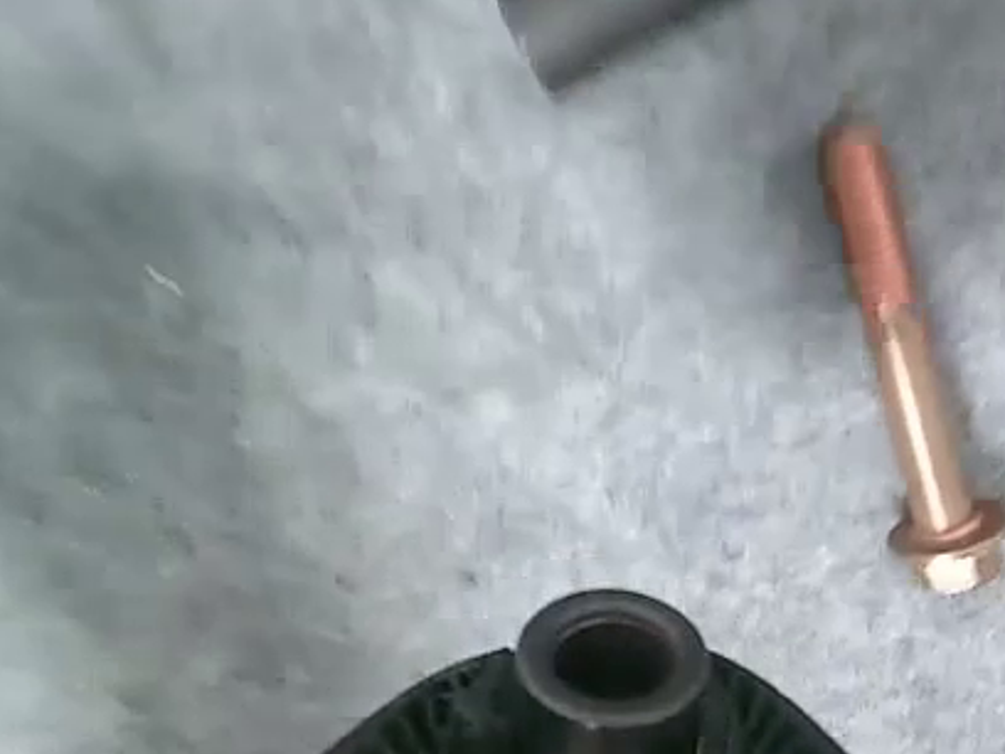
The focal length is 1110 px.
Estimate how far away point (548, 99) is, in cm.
16.5
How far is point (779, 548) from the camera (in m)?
0.197
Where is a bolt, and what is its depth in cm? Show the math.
Position in the image: (949, 531)
Edge pixels: (876, 126), (961, 589)
Apparent span = √((961 − 876)² + (589 − 126)²) = 471 px
Physical span ≈ 7.4 cm
Depth = focal length × physical span ÷ apparent span = 1110 × 7.4 ÷ 471 = 17.4 cm
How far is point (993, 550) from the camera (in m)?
0.181
